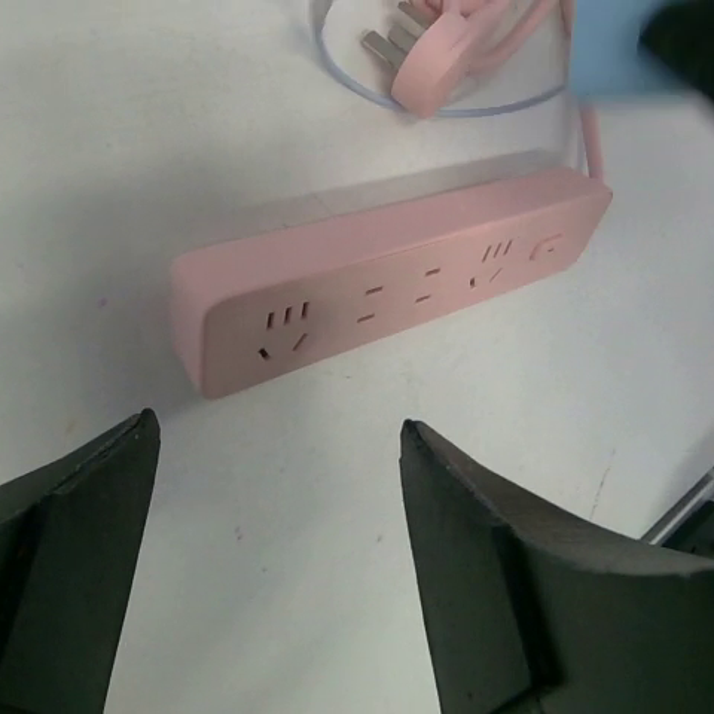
From fingertips to the pink power strip near (x=271, y=304), what's the distance? It measures 4.5 cm.
gripper has to go left to reach the plug near (x=433, y=43)? no
Robot, how far forward along the approach axis is the plug near (x=433, y=43) from your fingertips? About 14.0 cm, forward only.
Sideways, where's the blue charger block near (x=609, y=67) compared to the fingertips? 8.9 cm right, more or less.
What's the approach distance from the fingertips to the blue charger block near (x=609, y=67)? Still 8.2 cm.
